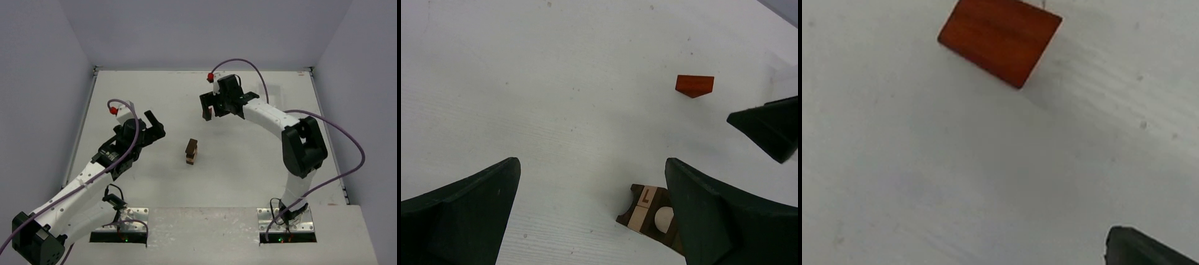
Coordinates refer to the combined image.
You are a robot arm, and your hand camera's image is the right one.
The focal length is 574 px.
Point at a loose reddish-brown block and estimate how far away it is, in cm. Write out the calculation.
Position in the image: (1000, 34)
Endpoints: (954, 5), (1041, 55)
Size in pixels = √((1041 - 954)² + (55 - 5)²) = 100 px
Physical size ≈ 4.0 cm
Depth = focal length × physical size / size in pixels = 574 × 4.0 / 100 = 23.0 cm
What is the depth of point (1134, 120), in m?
0.233
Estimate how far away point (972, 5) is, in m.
0.227
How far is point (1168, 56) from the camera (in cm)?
22.3
